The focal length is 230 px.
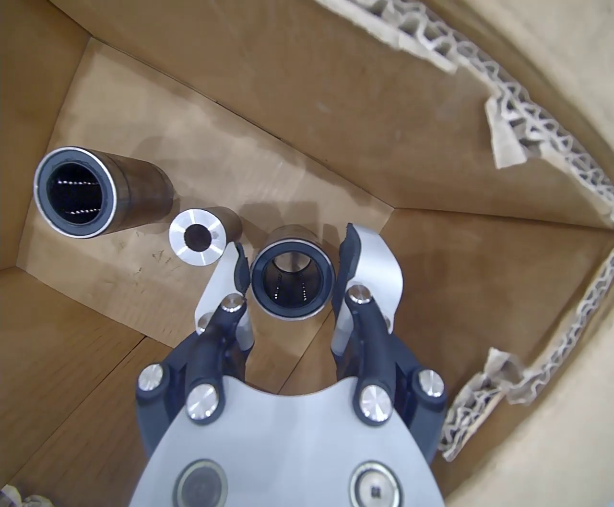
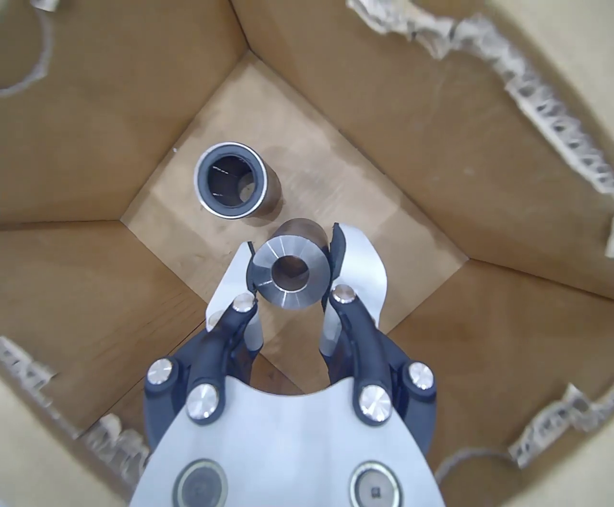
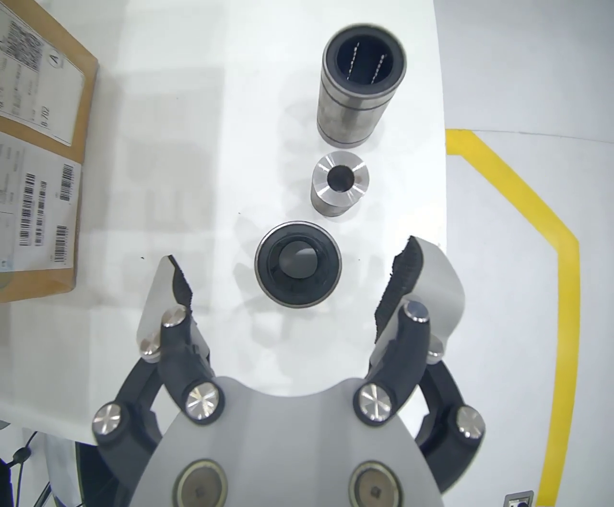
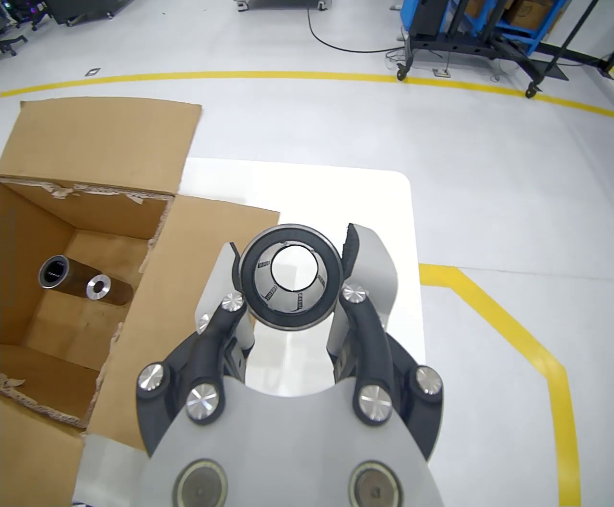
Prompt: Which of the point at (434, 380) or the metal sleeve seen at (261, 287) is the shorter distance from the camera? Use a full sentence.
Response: The nearer to the camera, of the point at (434, 380) and the metal sleeve seen at (261, 287), is the point at (434, 380).

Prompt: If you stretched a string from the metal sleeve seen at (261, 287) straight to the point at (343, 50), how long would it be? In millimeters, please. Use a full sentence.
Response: The estimated distance from the point at (343, 50) to the metal sleeve seen at (261, 287) is 2440 millimetres.

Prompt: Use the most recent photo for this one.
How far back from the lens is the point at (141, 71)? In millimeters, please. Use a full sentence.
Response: As far as I can tell, the point at (141, 71) is 1790 millimetres from the camera.

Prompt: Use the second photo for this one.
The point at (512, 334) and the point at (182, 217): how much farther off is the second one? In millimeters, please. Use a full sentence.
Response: The extra depth of the point at (182, 217) over the point at (512, 334) is 107 millimetres.

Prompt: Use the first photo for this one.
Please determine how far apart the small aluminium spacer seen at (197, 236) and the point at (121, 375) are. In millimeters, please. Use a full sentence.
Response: Measured point to point, the small aluminium spacer seen at (197, 236) and the point at (121, 375) are 127 millimetres apart.

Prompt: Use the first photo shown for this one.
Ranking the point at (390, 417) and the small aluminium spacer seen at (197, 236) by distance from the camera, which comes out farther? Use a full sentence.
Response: Of the pair the point at (390, 417) and the small aluminium spacer seen at (197, 236), the one farther out is the small aluminium spacer seen at (197, 236).

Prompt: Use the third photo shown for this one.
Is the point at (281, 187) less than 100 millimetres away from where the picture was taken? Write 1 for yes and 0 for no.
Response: 0

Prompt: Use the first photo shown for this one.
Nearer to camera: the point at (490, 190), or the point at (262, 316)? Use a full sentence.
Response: When the point at (490, 190) and the point at (262, 316) are compared by distance to the camera, the closer is the point at (490, 190).

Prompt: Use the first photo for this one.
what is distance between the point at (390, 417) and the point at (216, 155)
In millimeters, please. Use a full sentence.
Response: Measured point to point, the point at (390, 417) and the point at (216, 155) are 198 millimetres apart.

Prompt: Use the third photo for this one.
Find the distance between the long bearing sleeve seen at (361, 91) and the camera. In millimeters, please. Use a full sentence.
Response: The long bearing sleeve seen at (361, 91) is at a depth of 130 millimetres.

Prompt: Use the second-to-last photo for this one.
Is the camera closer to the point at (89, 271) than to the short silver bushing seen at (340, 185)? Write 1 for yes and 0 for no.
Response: 0

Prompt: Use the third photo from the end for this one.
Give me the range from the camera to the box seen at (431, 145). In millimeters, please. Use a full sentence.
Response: From the lens, the box seen at (431, 145) is about 122 millimetres away.

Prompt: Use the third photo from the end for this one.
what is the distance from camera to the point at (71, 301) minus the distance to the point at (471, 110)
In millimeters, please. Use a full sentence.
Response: Along the optical axis, the point at (71, 301) lies beyond the point at (471, 110) by 58 millimetres.

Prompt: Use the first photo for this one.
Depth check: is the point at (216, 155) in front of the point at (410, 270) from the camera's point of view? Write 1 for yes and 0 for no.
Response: 0

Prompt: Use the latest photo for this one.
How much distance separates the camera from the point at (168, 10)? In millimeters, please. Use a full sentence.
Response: The point at (168, 10) has a depth from the camera of 2372 millimetres.

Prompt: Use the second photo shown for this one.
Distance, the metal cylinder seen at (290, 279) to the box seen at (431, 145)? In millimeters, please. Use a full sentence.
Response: From the metal cylinder seen at (290, 279) to the box seen at (431, 145) it is 107 millimetres.

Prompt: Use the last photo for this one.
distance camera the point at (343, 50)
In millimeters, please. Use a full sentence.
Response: In camera coordinates, the point at (343, 50) has a depth of 1844 millimetres.

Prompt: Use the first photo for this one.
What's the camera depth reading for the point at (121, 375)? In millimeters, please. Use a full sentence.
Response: The camera sees the point at (121, 375) at a depth of 169 millimetres.

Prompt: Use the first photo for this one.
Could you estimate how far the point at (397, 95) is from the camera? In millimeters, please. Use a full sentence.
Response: Relative to the camera, the point at (397, 95) sits at a depth of 60 millimetres.

